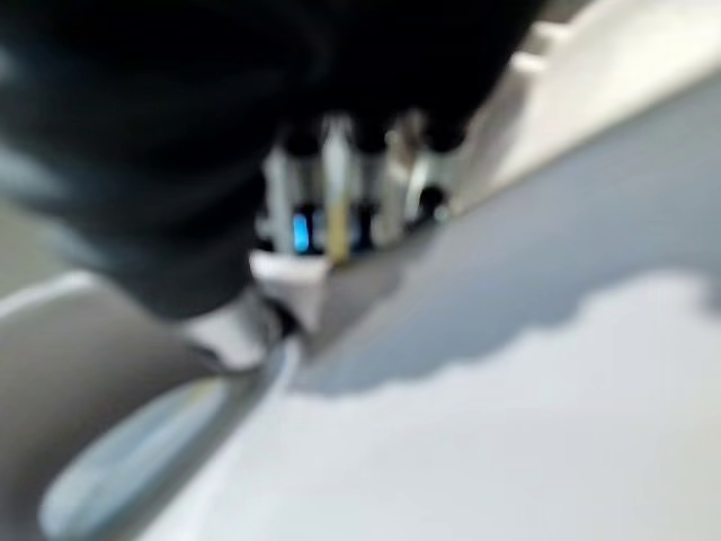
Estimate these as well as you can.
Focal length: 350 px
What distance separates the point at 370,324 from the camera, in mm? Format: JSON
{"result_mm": 121}
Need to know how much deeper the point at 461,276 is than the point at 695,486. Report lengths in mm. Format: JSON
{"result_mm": 38}
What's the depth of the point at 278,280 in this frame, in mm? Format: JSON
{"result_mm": 120}
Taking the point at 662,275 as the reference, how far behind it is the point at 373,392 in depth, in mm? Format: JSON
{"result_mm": 29}
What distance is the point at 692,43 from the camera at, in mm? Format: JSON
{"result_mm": 111}
